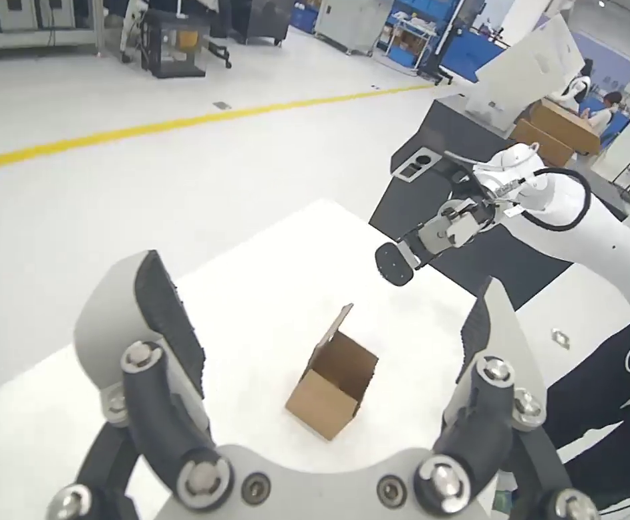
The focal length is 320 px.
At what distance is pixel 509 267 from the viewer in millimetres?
1221

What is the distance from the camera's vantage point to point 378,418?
0.481m

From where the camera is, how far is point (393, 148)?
122.09 inches

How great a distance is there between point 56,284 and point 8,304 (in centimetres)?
15.6

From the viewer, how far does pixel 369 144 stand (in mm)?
2980

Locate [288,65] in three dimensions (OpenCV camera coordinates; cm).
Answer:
(-32.8, -244.1, 400.2)

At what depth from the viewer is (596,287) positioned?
8.171 ft

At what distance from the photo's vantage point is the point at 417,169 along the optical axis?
0.394m

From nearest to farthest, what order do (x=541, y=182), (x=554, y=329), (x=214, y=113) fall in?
1. (x=541, y=182)
2. (x=554, y=329)
3. (x=214, y=113)

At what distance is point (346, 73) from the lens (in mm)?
4580

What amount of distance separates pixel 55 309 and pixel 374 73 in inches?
215.69

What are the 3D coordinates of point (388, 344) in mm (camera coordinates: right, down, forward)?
(137, 157, 587)

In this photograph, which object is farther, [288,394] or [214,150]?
[214,150]

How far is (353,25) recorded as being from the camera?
541.8 cm

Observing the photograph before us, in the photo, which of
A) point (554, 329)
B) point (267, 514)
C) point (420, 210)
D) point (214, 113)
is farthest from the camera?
point (214, 113)

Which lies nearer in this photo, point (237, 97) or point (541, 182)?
point (541, 182)

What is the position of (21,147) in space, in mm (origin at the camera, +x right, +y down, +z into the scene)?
(-1501, -576, 1588)

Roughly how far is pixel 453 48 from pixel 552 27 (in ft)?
23.229

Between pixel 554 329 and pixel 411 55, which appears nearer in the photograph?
pixel 554 329

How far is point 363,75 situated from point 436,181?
174.11 inches

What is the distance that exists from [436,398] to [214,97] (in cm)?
287.5

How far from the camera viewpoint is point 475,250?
126.1cm

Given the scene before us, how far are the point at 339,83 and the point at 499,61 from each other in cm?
345.5
